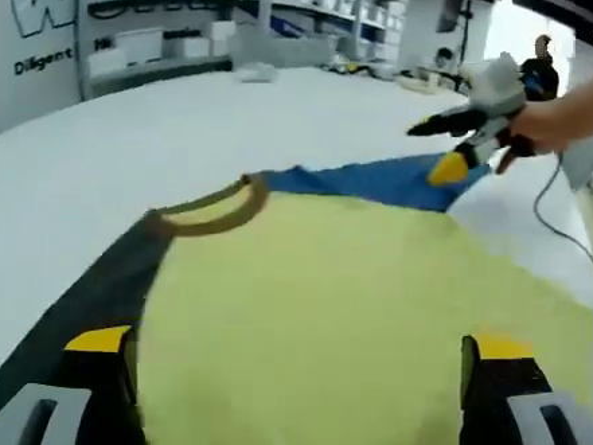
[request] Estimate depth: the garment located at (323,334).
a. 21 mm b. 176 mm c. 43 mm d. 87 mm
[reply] b
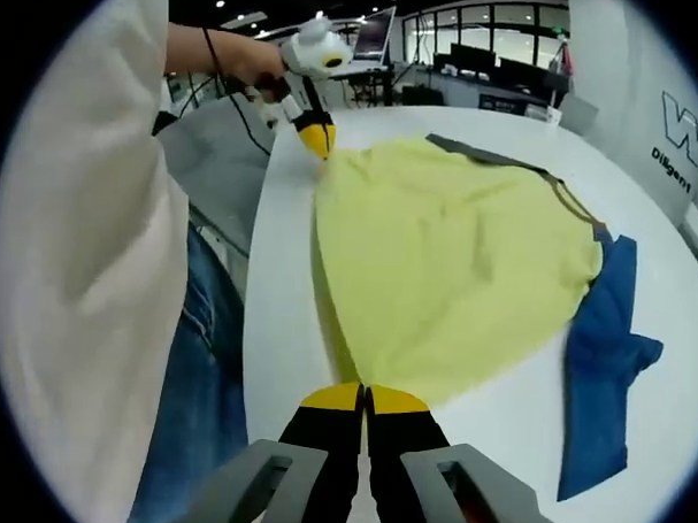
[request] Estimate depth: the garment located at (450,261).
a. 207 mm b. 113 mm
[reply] a
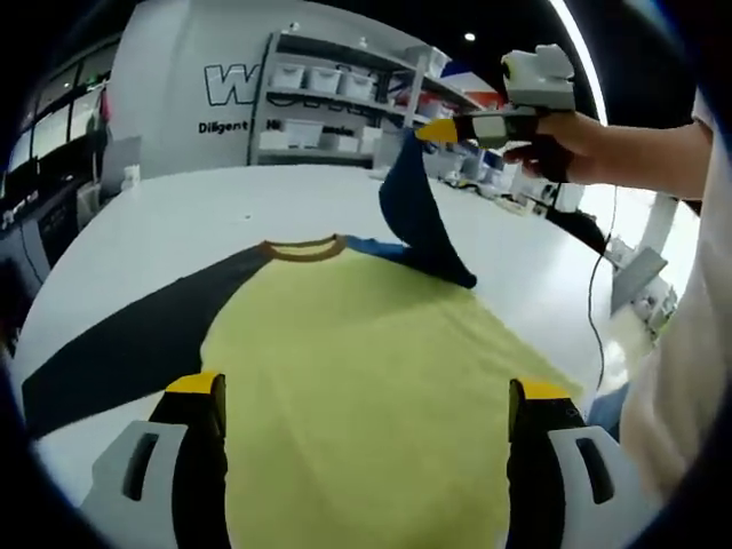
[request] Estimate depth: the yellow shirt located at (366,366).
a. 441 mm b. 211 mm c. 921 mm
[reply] b
